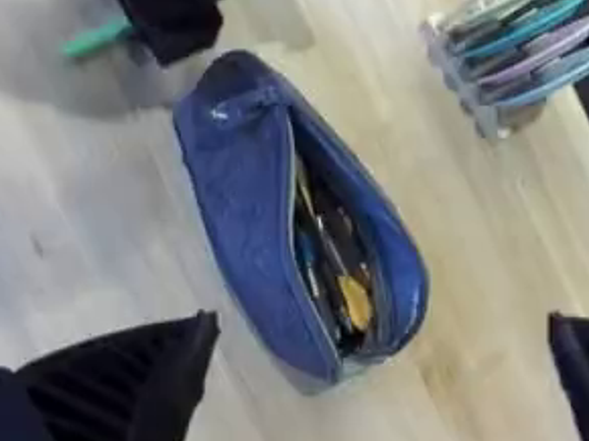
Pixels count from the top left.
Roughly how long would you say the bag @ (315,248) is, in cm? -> 23 cm
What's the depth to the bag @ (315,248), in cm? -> 52 cm
